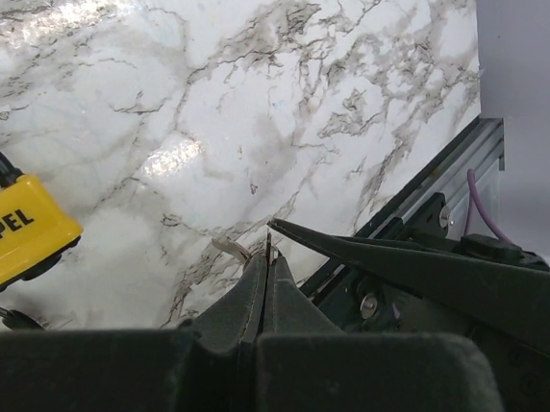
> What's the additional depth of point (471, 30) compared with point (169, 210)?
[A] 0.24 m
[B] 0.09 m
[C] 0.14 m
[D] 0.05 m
[A] 0.24 m
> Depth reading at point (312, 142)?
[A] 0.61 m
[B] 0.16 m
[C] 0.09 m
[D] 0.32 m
[D] 0.32 m
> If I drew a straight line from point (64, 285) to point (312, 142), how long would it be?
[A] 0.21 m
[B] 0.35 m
[A] 0.21 m
